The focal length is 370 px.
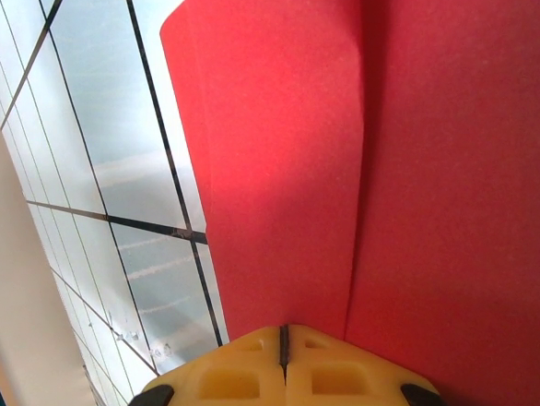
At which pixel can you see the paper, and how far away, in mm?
(398, 171), 58 mm

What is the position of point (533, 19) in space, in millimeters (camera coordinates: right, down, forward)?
(29, -20, 39)

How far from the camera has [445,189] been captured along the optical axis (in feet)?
0.17

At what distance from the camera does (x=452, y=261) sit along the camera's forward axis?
0.05 m

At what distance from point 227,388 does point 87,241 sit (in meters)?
0.23

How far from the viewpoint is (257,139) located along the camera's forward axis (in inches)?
3.15

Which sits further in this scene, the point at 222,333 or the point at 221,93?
the point at 222,333

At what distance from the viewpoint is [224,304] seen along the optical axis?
0.11m

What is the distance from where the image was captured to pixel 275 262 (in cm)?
8.8

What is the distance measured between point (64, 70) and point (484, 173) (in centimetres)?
19.9

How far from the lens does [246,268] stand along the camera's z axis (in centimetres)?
9.8

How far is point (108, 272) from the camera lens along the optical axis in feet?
0.80

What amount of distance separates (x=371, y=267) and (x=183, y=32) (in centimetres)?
7.2

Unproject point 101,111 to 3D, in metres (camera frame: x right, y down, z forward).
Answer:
(-0.072, -0.039, 0.157)

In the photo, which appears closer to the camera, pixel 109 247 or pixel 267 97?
pixel 267 97

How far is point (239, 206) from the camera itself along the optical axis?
9.3 cm

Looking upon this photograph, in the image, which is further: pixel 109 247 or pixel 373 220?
pixel 109 247
